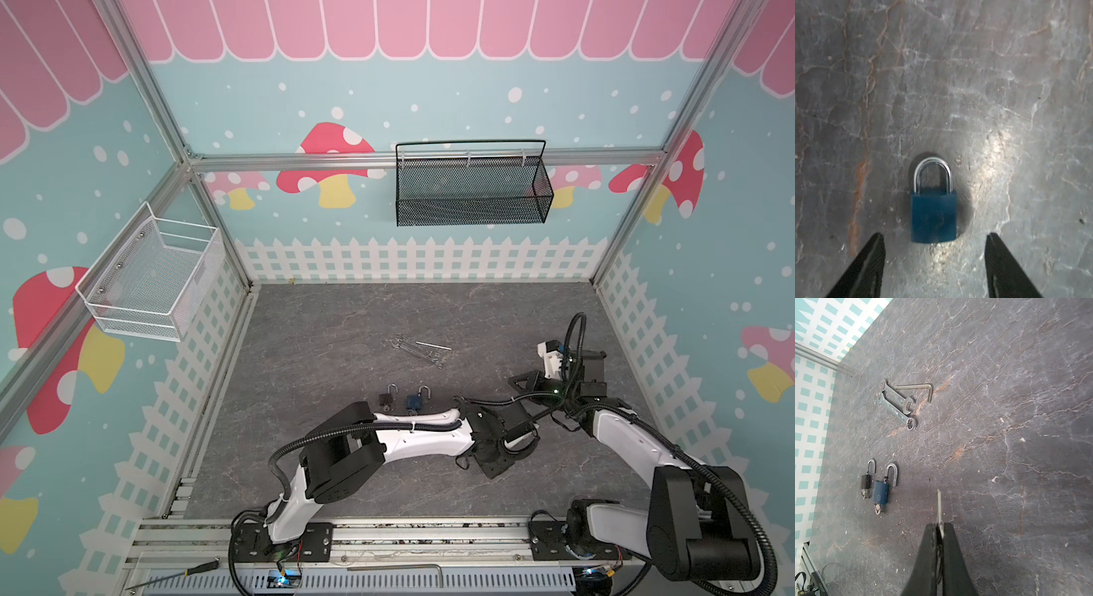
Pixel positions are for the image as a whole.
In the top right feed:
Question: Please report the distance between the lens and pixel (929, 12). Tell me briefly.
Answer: Looks like 9.9 centimetres.

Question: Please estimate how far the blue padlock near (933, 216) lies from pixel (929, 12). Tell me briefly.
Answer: Looks like 9.9 centimetres.

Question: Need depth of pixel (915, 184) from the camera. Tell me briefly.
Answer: Roughly 11.3 centimetres.

